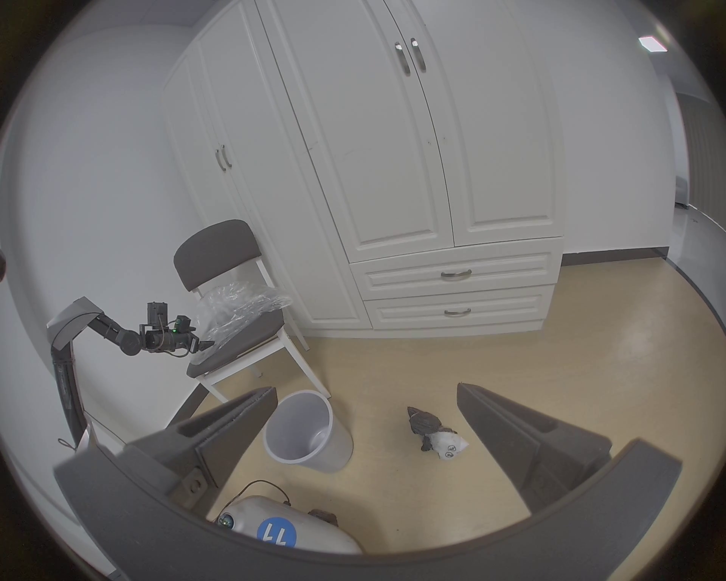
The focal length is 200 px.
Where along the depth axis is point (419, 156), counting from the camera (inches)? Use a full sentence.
In this image, the depth of point (419, 156) is roughly 19.4in.
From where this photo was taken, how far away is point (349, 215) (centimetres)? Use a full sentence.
In this image, the depth of point (349, 215) is roughly 66.1cm.
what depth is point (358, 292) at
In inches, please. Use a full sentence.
Point (358, 292) appears at a camera distance of 33.6in.
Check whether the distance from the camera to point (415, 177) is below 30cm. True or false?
False.
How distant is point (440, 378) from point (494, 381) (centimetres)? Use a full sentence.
The real-world distance between point (494, 381) and point (440, 378) is approximately 20.9cm.
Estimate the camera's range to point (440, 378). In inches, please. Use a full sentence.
Point (440, 378) appears at a camera distance of 28.1in.
